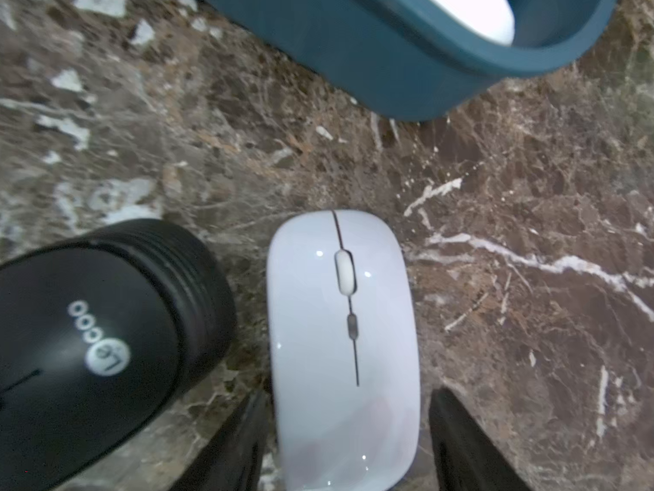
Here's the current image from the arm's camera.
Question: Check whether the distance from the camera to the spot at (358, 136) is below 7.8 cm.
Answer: no

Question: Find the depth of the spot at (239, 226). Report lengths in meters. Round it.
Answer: 0.12 m

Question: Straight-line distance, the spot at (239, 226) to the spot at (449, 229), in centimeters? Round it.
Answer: 10 cm

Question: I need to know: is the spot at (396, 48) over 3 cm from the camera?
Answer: yes

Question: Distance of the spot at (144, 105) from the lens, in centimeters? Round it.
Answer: 11 cm

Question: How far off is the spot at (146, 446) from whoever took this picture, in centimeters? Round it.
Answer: 11 cm

